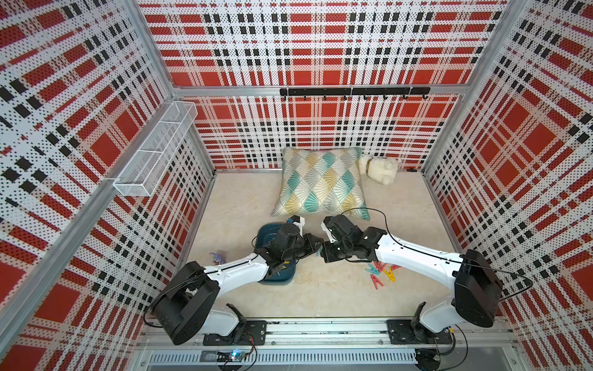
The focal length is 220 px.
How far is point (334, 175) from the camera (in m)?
0.986
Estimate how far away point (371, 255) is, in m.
0.577
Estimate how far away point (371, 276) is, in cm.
86.4
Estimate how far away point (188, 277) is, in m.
0.449
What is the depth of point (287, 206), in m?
0.951
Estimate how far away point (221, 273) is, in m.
0.489
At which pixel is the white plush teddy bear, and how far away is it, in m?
(379, 171), 1.125 m
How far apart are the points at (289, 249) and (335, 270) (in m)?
0.299
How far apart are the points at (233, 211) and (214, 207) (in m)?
0.100
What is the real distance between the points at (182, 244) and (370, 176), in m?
0.946
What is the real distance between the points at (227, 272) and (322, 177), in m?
0.580
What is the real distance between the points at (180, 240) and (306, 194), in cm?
59.1
